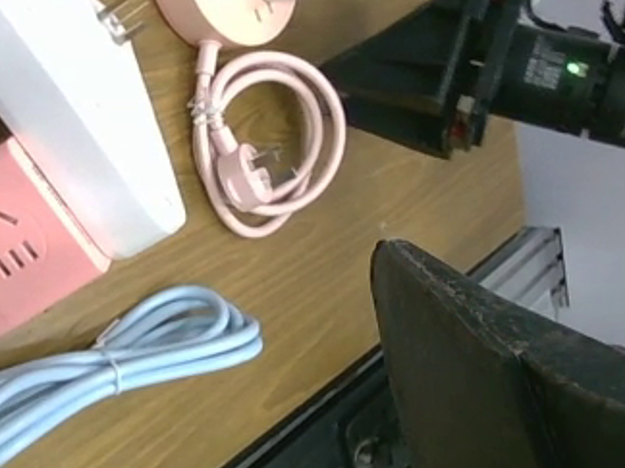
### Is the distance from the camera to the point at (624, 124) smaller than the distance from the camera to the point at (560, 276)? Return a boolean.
true

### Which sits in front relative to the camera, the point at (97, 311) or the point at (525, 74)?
Looks like the point at (97, 311).

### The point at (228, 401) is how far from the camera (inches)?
Depth: 18.1 in.

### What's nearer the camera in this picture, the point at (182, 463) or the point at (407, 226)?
Looks like the point at (182, 463).

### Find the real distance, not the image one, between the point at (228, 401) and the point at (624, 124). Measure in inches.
~10.7 in

